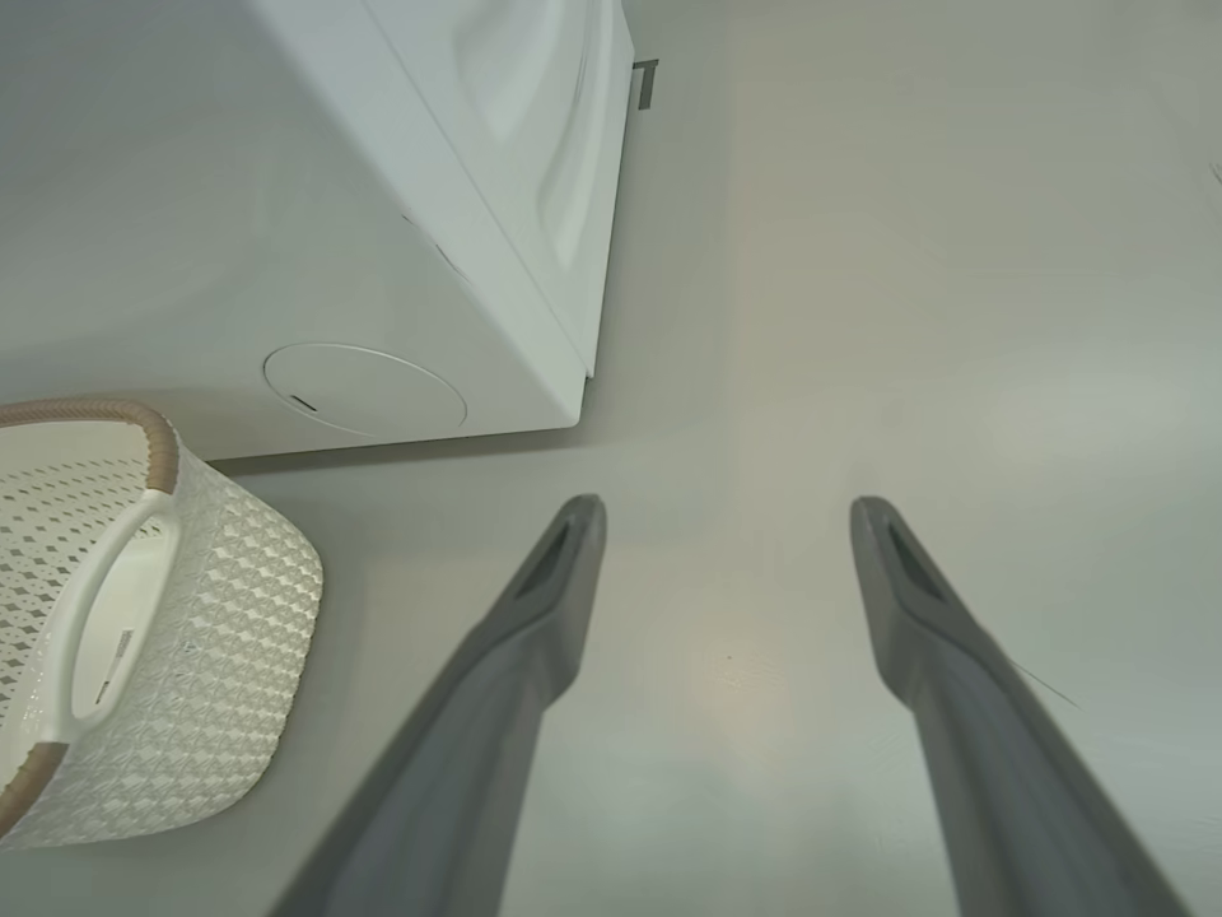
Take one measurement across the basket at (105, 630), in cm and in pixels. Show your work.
Actual size ≈ 23.1 cm
Opposite edges: (105, 400), (105, 838)
Size in pixels = 838 - 400 = 438 px
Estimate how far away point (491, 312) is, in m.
0.325
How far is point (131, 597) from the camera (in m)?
0.466
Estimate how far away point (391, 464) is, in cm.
48.8
